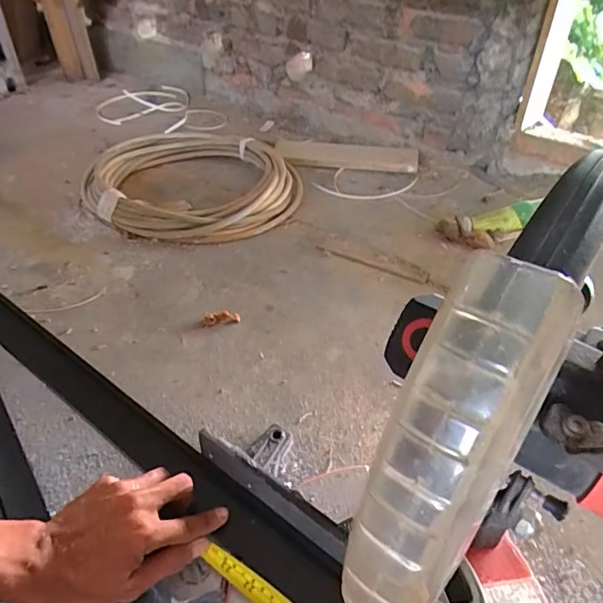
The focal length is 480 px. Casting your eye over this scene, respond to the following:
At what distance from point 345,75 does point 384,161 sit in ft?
0.763

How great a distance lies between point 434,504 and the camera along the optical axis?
0.155 meters

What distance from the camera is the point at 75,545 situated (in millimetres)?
361

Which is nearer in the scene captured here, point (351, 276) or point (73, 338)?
point (73, 338)

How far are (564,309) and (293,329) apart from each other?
1.999 ft

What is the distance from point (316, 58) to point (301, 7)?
11.0 centimetres

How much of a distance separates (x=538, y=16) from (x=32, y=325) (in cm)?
101.9

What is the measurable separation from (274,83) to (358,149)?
0.314 meters

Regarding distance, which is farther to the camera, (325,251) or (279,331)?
(325,251)

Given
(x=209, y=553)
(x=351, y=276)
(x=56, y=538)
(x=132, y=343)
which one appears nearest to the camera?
(x=56, y=538)

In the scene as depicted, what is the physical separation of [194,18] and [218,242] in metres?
0.687

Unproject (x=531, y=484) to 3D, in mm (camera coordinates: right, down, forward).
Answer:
(182, 144, 382)

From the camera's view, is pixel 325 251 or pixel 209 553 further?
pixel 325 251

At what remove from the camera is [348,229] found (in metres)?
0.923

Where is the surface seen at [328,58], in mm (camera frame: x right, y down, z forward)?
(64, -570, 1138)

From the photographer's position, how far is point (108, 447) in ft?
1.955

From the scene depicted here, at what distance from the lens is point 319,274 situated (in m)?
0.849

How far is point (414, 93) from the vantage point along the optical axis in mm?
1100

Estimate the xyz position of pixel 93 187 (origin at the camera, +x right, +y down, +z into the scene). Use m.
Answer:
(-0.442, -0.243, 1.031)

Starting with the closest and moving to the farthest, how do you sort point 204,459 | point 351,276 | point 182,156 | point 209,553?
point 209,553 < point 204,459 < point 351,276 < point 182,156

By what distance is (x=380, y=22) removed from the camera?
3.507 feet

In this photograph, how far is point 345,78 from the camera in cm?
115.3

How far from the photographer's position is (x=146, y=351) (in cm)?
71.6
